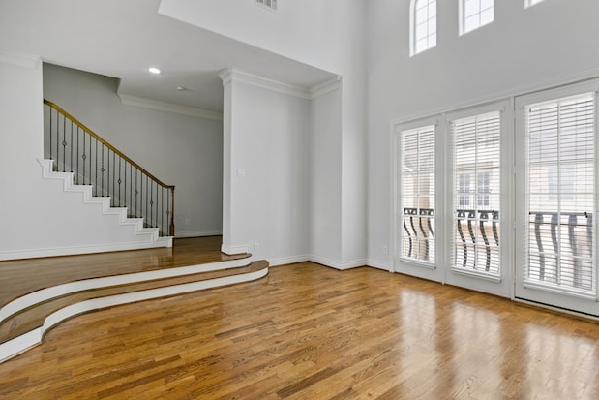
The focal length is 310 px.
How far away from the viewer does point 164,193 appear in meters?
7.01

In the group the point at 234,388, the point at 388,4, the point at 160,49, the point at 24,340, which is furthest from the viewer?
the point at 388,4

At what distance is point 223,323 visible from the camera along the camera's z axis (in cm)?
302

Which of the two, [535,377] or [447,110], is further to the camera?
[447,110]

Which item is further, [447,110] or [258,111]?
[258,111]

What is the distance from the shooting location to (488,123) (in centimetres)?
397

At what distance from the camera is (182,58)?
4.59 m

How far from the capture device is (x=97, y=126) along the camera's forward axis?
20.7 ft

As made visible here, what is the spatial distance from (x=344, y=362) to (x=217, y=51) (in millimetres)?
4177

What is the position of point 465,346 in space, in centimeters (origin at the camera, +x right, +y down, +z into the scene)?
(138, 121, 259)

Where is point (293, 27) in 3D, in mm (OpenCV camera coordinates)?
(-88, -2576, 4607)

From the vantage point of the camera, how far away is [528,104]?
11.8ft

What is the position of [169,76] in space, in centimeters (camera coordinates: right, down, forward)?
(-225, -213, 533)

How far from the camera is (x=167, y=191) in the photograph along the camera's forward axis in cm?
706

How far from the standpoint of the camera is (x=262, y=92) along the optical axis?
17.5 feet

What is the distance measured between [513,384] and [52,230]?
594 cm

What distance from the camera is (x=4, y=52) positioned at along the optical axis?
171 inches

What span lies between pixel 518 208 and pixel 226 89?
448 cm

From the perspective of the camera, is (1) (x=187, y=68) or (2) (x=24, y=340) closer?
(2) (x=24, y=340)

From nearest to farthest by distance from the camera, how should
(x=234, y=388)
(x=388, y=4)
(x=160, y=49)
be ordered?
(x=234, y=388), (x=160, y=49), (x=388, y=4)

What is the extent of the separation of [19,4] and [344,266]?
5.41m

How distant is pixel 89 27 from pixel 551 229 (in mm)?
5904

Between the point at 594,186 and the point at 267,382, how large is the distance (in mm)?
3628
